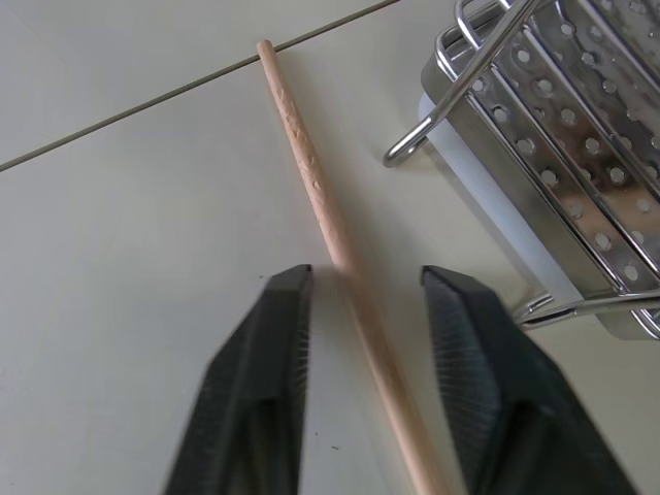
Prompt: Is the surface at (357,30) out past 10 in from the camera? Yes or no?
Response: no

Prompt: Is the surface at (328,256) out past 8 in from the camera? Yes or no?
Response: no

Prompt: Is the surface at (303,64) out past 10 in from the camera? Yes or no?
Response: no

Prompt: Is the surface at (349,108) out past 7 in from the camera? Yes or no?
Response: no

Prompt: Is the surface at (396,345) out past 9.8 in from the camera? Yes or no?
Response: no

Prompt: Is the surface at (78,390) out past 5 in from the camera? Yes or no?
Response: no

